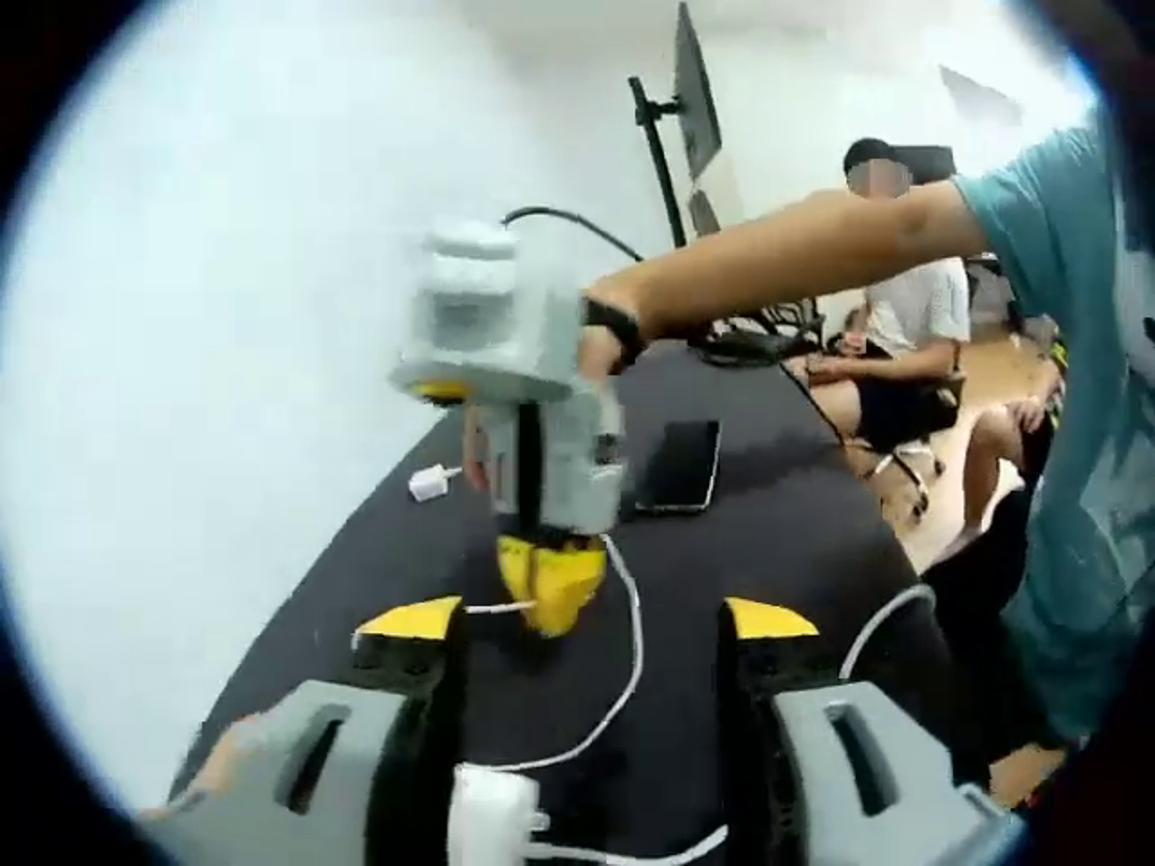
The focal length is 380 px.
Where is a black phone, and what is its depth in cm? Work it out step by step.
Position in the image: (679, 464)
Edges: (646, 467), (717, 467)
Span in pixels = 717 − 646 = 71 px
Actual span ≈ 7.9 cm
Depth = focal length × actual span ÷ span in pixels = 380 × 7.9 ÷ 71 = 42.3 cm
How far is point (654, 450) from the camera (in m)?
0.460
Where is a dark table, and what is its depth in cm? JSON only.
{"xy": [794, 542], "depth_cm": 27.2}
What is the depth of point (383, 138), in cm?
58.7
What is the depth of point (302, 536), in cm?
42.0
